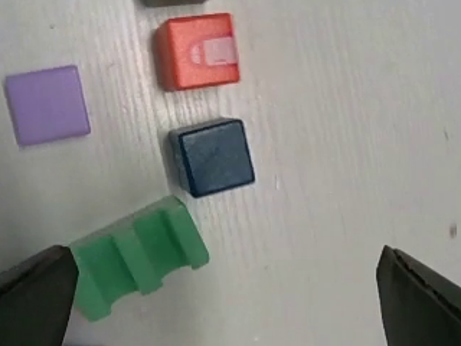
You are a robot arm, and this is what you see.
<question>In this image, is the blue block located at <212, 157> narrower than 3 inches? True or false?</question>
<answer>True.</answer>
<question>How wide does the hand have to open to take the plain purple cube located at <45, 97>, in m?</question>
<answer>Approximately 0.031 metres.</answer>
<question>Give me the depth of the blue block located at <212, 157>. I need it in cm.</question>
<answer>Approximately 24.8 centimetres.</answer>
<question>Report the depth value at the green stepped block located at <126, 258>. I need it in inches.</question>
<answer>Approximately 9.6 inches.</answer>
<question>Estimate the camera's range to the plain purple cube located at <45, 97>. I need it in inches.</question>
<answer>Approximately 9.4 inches.</answer>
